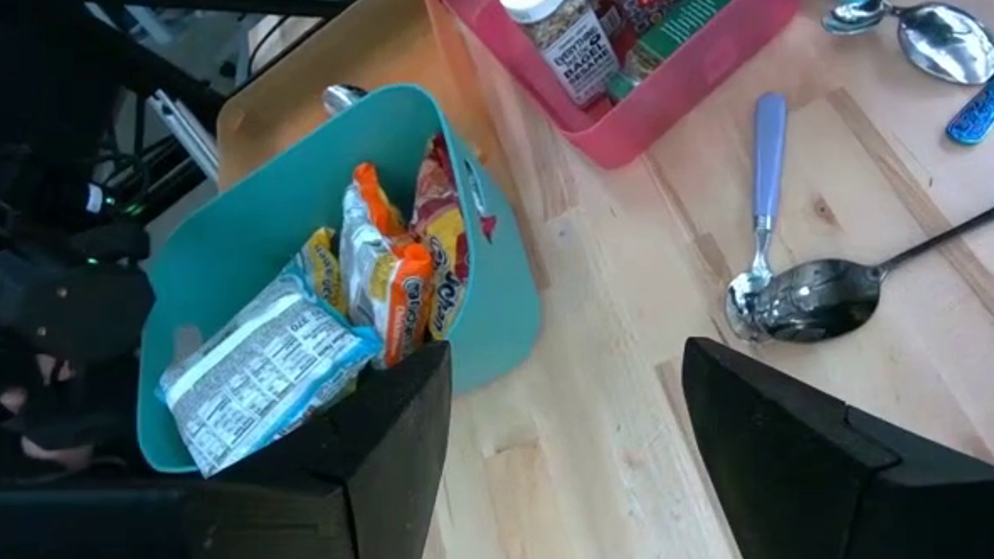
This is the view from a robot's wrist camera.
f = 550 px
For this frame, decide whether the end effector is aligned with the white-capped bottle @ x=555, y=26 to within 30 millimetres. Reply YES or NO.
NO
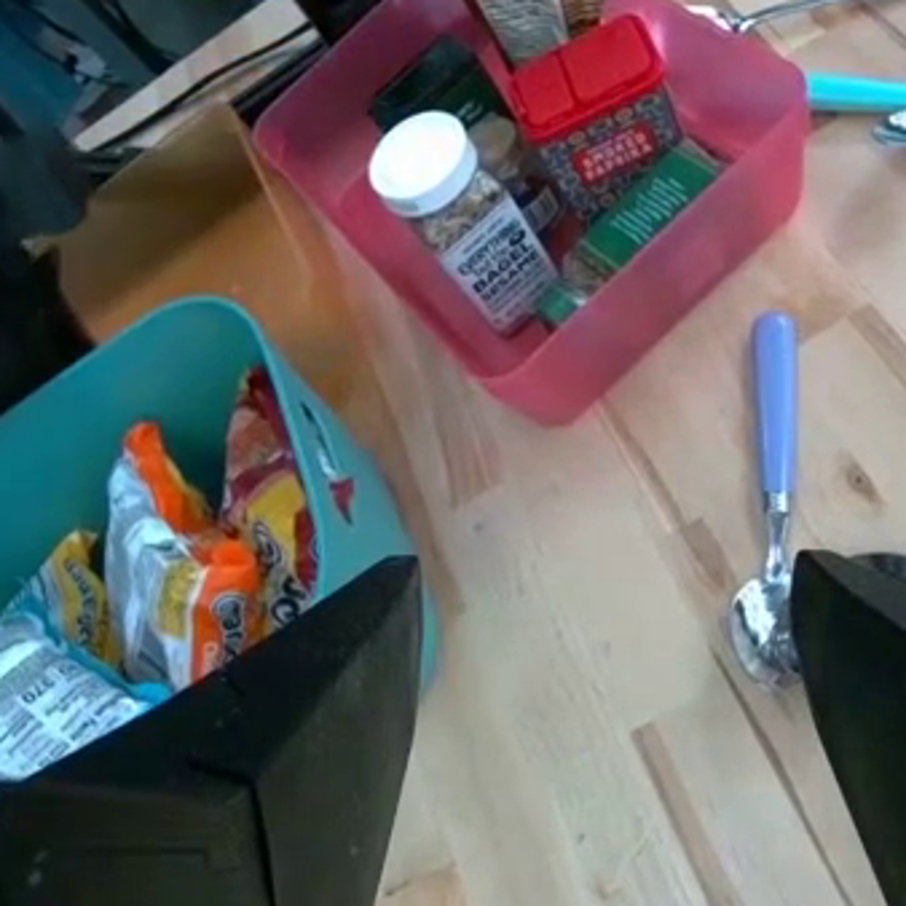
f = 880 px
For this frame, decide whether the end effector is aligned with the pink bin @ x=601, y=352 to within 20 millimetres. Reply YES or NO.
NO
